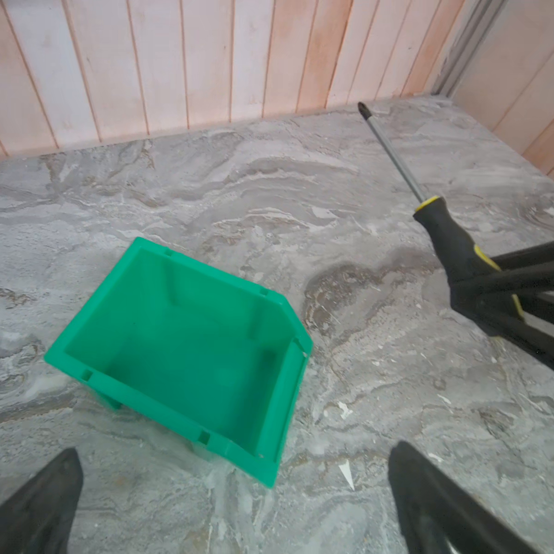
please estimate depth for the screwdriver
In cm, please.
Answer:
16.2 cm.
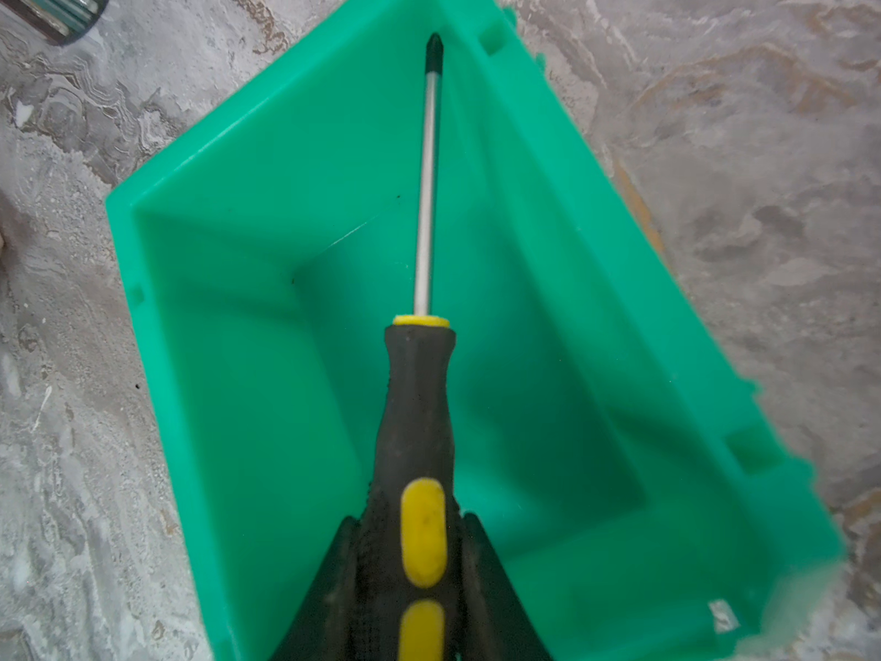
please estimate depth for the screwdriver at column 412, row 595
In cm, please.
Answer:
6.7 cm.
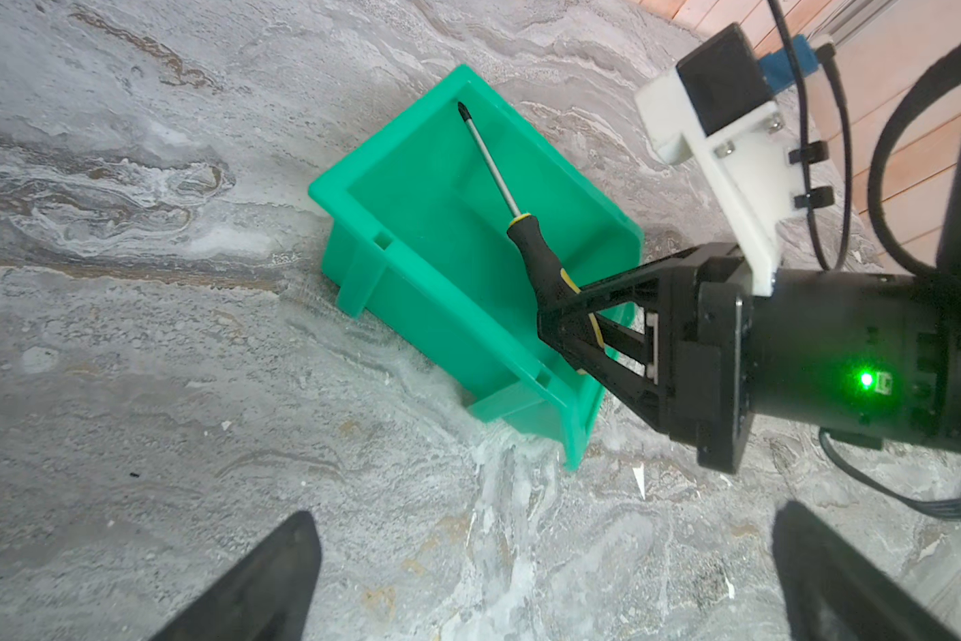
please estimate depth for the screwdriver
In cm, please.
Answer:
21.8 cm.
